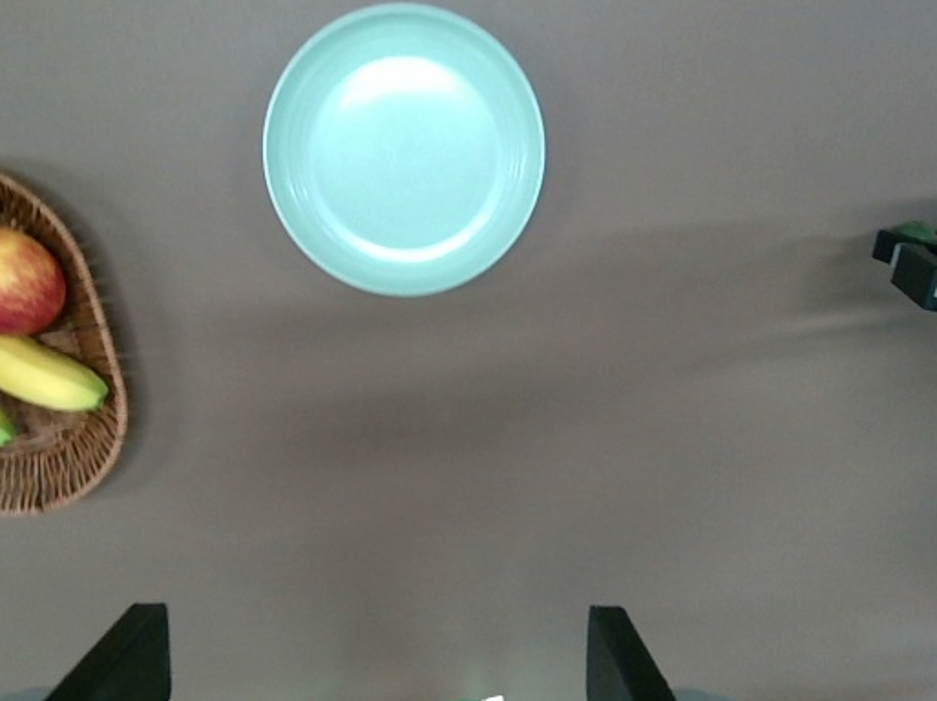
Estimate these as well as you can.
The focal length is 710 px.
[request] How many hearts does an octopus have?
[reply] Three hearts
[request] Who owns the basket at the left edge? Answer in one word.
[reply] Unknown
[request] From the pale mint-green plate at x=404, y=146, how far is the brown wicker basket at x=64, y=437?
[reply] About 14.0 in.
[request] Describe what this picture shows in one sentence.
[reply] A pale mint-green plate sits on a grey surface, with a wicker basket of fruit partly in view on the left, dark gripper fingers at the bottom and another dark gripper-like object at the right edge.
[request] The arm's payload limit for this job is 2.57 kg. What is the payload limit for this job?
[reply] The payload limit is 2.57 kg.
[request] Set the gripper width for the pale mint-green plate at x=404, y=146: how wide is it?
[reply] 7.8 in, roughly.
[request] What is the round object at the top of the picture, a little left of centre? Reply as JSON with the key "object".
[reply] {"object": "plate"}
